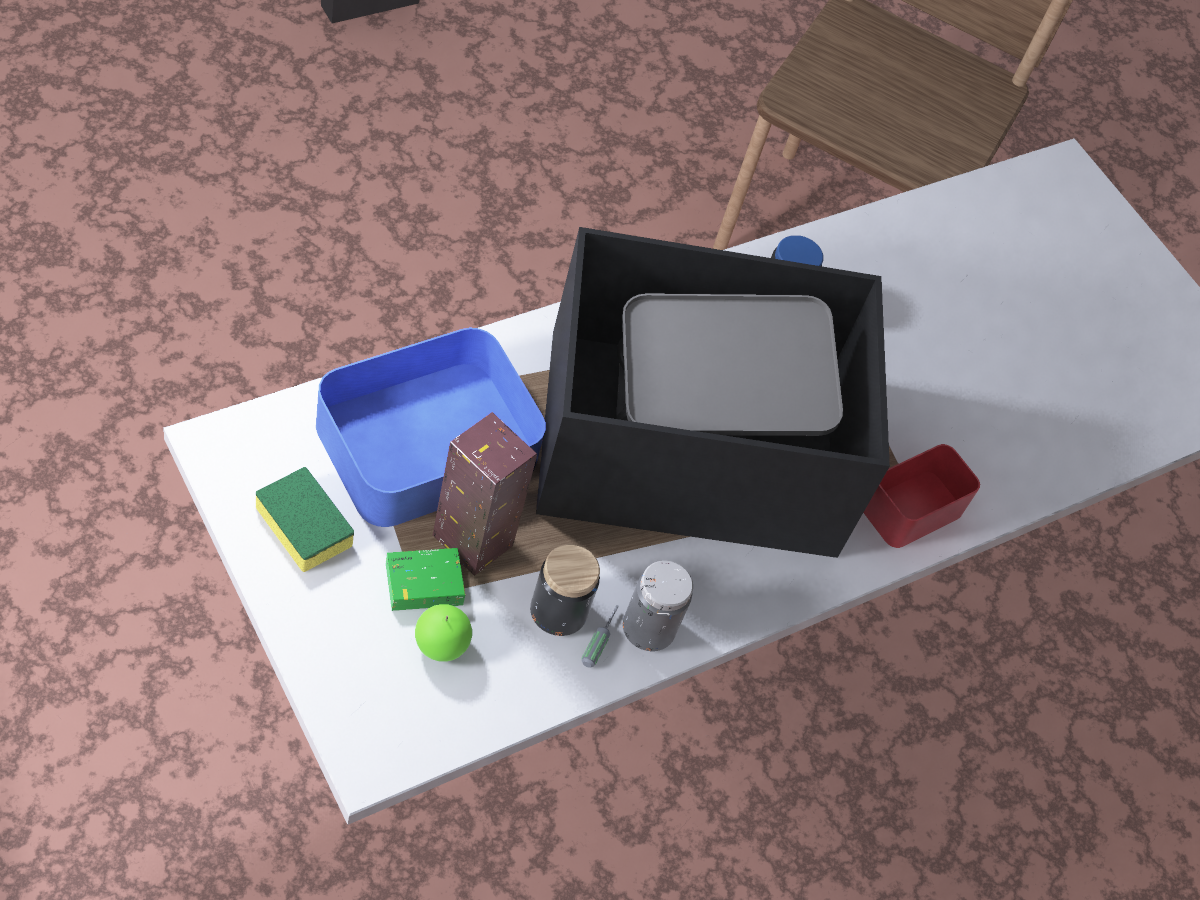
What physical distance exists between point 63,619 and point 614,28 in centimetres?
189.1

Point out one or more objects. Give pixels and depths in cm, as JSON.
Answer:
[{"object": "jar", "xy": [565, 590], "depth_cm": 205.2}, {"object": "bin", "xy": [921, 495], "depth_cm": 235.5}]

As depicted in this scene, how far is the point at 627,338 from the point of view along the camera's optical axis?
2208mm

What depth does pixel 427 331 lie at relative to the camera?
11.237ft

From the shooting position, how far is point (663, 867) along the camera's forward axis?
2892mm

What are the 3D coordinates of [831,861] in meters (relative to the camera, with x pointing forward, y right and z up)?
(2.951, 0.392, -0.697)

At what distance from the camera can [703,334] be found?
2.218 metres

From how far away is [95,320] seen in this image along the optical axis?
10.831 ft

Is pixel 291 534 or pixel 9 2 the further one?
pixel 9 2

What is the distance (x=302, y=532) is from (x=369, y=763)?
0.300m

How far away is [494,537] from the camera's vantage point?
2122 millimetres

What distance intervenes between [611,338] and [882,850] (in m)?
1.123

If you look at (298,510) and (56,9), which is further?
(56,9)

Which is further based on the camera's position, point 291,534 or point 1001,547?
point 1001,547

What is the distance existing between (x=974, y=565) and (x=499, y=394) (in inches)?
53.58

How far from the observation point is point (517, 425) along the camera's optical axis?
90.63 inches

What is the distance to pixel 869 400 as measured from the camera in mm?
2204

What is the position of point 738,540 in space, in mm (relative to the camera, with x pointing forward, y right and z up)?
(2257, 180, -117)
